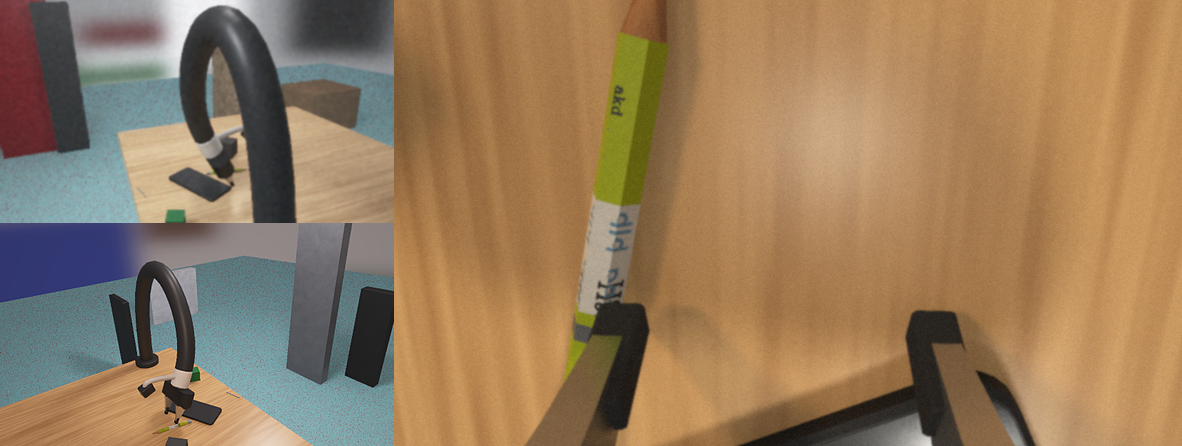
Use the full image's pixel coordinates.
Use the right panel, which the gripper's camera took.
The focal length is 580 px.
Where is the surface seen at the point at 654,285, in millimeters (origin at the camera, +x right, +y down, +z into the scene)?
(-28, 13, 119)

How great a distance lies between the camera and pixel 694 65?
10.6cm

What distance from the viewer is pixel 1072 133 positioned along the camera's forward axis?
10.3 cm

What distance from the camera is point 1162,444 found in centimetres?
11.7

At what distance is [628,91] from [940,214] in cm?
6.1

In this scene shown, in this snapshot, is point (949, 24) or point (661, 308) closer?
point (949, 24)

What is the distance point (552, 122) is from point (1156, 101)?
0.11 meters

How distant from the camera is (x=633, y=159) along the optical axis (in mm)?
104

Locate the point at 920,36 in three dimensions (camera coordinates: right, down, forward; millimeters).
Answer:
(23, -33, 101)

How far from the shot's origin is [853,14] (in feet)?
0.33

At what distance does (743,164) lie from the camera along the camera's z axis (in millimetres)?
110

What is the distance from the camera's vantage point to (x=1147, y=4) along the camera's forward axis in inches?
3.78

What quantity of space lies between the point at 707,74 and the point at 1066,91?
0.06 metres

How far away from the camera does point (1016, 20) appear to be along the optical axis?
9.9cm

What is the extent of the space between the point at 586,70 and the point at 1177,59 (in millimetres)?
105
